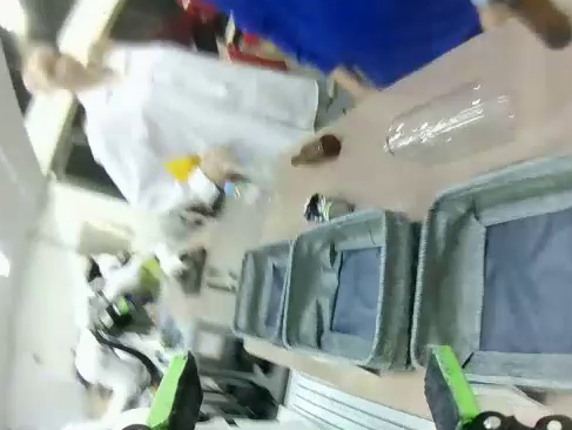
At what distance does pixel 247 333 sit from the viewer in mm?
993

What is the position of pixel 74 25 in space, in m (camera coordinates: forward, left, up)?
(4.539, 2.660, 2.428)

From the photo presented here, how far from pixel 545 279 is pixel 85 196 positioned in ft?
18.116

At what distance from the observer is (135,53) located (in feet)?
3.966

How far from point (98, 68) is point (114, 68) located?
58mm

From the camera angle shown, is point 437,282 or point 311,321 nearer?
point 437,282

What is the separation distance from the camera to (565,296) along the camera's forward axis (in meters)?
0.373

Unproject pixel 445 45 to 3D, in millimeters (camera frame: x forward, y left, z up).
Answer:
(700, -288, 316)

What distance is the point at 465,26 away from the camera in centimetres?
65.7

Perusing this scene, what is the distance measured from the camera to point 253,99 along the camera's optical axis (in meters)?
1.300

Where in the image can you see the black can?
[329, 207]

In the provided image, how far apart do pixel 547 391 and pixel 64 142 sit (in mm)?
5742

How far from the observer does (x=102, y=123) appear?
45.92 inches

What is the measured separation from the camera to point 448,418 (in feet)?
0.339

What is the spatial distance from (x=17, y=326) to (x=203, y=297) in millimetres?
3673

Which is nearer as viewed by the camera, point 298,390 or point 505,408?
point 505,408

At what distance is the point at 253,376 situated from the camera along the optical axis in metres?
2.497

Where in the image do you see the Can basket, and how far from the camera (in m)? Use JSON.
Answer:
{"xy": [565, 274], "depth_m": 0.381}

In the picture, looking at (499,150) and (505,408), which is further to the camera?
(499,150)
